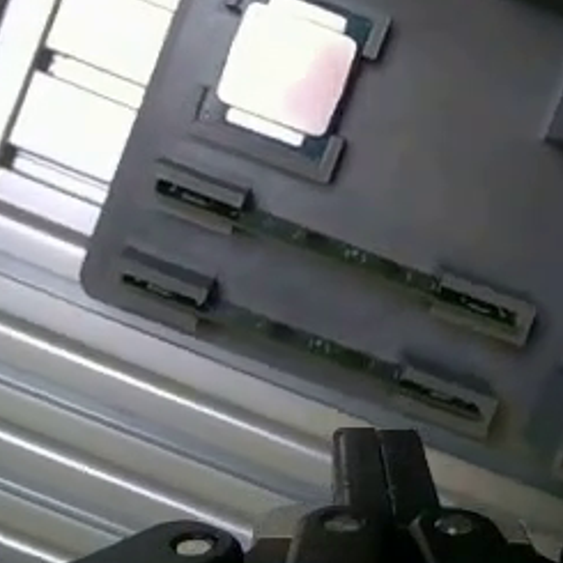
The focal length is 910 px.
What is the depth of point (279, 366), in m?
0.346
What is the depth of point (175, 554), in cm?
10.0
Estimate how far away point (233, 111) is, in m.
0.324
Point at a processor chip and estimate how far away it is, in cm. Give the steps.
Pixel: (292, 51)
Endpoints: (263, 135), (310, 5)
Span in the image = sqrt((310 - 263)**2 + (135 - 5)**2) = 138 px
True span ~ 4.9 cm
Distance = focal length * true span / span in the image = 910 * 4.9 / 138 = 32.3 cm
